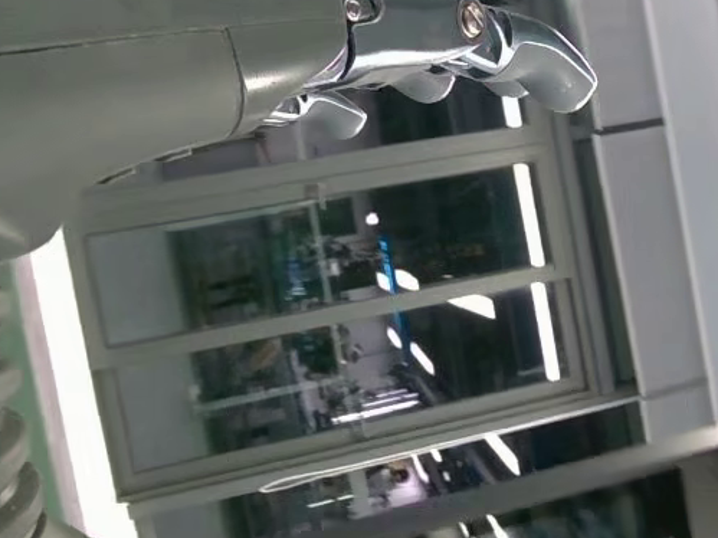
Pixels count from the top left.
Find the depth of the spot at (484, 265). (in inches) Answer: ~106.5 inches
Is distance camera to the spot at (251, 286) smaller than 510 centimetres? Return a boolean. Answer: true
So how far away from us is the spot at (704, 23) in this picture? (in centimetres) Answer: ~222.4 centimetres
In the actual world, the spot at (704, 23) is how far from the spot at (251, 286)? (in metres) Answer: ~2.103 metres
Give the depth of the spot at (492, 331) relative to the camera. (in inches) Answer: ~106.9 inches
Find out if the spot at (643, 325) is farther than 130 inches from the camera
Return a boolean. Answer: false
